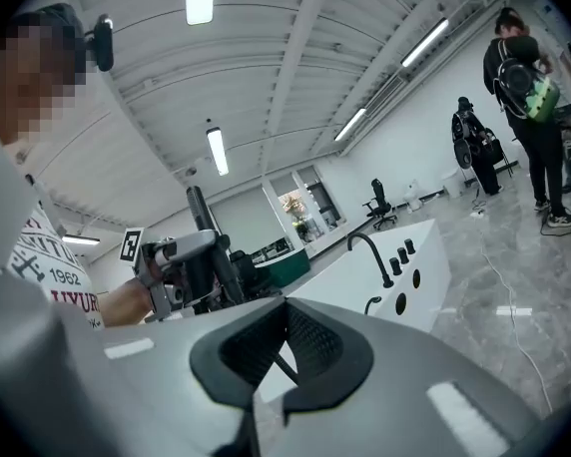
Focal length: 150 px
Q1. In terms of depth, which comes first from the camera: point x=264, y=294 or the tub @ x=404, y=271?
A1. the tub @ x=404, y=271

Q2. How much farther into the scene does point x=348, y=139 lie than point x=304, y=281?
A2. 4.5 ft

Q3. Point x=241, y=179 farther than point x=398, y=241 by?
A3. 8.9 ft

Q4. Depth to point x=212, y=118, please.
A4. 5.6 ft

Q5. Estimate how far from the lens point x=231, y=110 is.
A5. 5.7 ft

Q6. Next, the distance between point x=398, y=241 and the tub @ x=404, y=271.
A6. 1.8 ft

